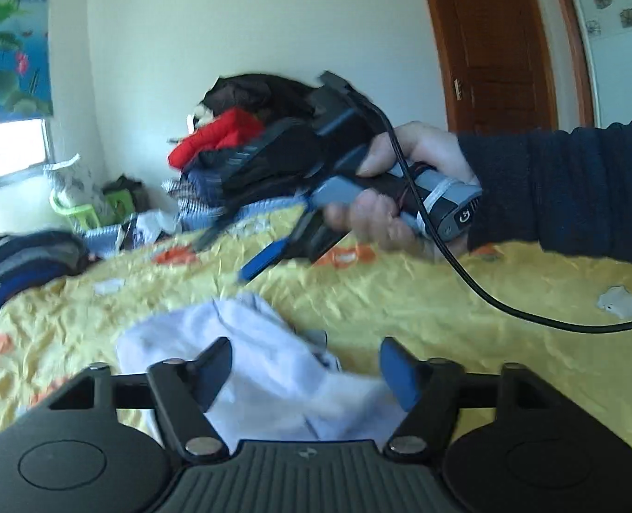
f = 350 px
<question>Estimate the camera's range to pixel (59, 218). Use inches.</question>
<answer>69.4 inches</answer>
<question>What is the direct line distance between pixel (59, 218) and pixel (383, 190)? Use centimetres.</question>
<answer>227.4 centimetres</answer>
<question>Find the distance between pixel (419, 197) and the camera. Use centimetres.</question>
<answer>20.4 centimetres</answer>
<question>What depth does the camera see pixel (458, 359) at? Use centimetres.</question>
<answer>24.1 centimetres</answer>
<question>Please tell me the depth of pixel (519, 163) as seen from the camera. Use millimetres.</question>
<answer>196 millimetres</answer>
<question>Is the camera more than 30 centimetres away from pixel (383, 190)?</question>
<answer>No</answer>
